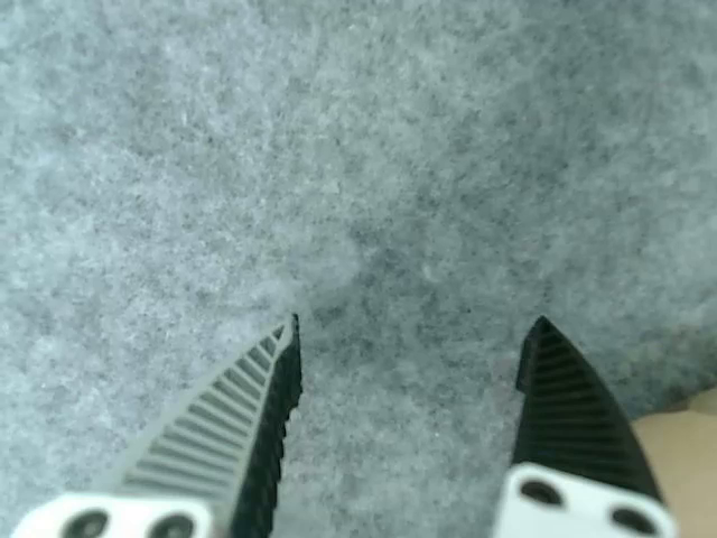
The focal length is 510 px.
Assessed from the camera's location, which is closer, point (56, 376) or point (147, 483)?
point (147, 483)

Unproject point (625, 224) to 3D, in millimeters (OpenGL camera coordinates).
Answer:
(81, 12, -149)

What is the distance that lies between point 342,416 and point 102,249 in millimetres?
91

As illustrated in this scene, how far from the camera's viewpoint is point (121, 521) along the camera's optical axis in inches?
2.77

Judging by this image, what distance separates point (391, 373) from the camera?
163 mm

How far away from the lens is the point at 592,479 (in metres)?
0.079

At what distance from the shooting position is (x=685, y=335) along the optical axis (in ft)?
0.518

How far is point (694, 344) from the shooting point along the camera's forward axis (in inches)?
6.24

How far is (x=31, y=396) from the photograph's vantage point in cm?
16.6

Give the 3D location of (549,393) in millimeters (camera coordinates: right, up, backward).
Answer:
(40, -26, -101)

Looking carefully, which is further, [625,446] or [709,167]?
[709,167]

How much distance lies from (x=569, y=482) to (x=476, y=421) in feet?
0.312

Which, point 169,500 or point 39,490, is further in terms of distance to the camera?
point 39,490

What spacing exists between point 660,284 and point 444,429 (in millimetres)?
80

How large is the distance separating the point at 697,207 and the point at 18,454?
0.229 metres

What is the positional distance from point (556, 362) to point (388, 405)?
6.9 cm

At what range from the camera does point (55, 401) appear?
0.548ft

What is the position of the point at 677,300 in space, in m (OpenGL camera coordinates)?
(0.100, -0.011, -0.155)

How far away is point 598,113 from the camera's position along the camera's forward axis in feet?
0.459

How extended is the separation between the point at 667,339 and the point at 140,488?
15.3 centimetres

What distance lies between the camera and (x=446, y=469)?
0.566 feet
